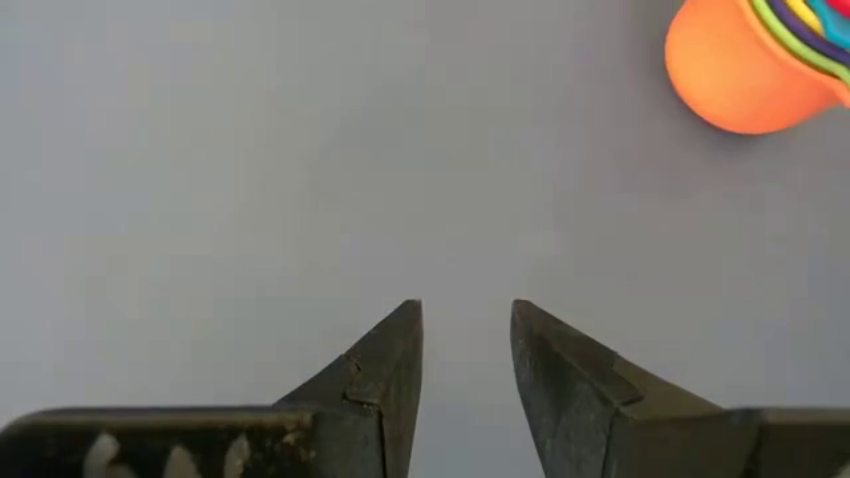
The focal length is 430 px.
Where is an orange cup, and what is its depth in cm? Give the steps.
Position in the image: (745, 84)
Edges: (708, 121), (777, 42)
Apparent span = √((777 − 708)² + (121 − 42)²) = 105 px
True span ≈ 4.4 cm
Distance = focal length × true span / apparent span = 430 × 4.4 / 105 = 18.0 cm
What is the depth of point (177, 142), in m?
0.166
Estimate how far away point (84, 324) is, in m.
0.149
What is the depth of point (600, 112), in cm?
19.8
